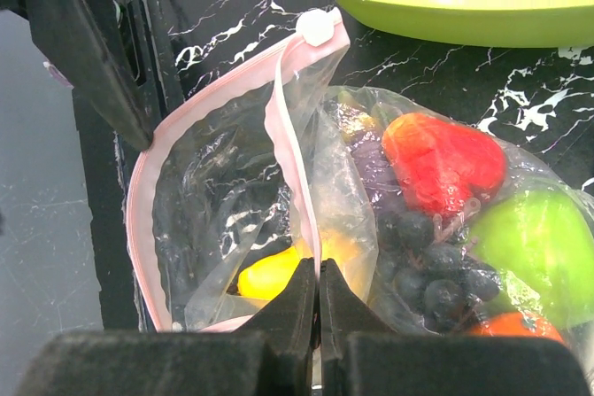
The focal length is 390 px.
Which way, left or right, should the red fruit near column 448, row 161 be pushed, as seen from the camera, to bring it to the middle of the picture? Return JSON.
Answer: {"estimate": "left"}
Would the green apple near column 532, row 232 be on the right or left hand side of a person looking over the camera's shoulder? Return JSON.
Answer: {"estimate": "right"}
